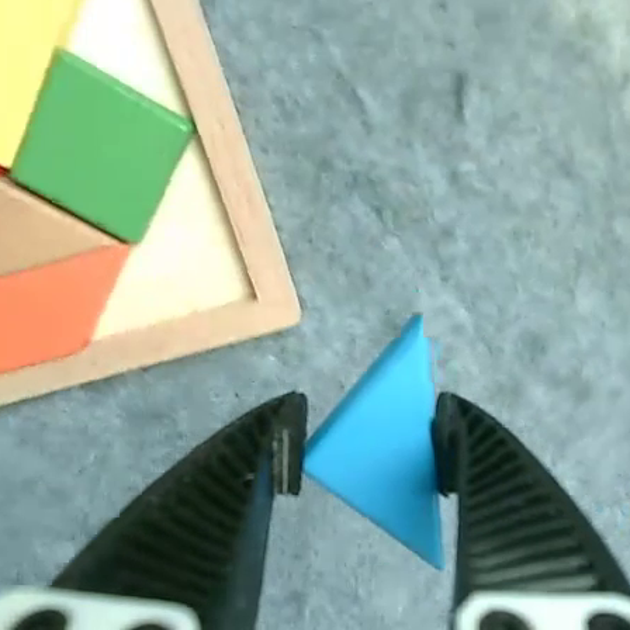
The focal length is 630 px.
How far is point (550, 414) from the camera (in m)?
0.20
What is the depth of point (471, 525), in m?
0.09
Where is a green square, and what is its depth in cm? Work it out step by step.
Pixel: (101, 148)
Endpoints: (64, 207), (130, 88)
Size in the image = √((130 − 64)² + (207 − 88)²) = 136 px
Actual size ≈ 3.6 cm
Depth = focal length × actual size / size in the image = 630 × 3.6 / 136 = 16.7 cm
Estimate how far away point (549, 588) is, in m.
0.08
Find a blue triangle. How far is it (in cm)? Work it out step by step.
Pixel: (370, 454)
Endpoints: (307, 447), (431, 442)
Size in the image = √((431 − 307)² + (447 − 442)²) = 124 px
Actual size ≈ 2.3 cm
Depth = focal length × actual size / size in the image = 630 × 2.3 / 124 = 11.7 cm
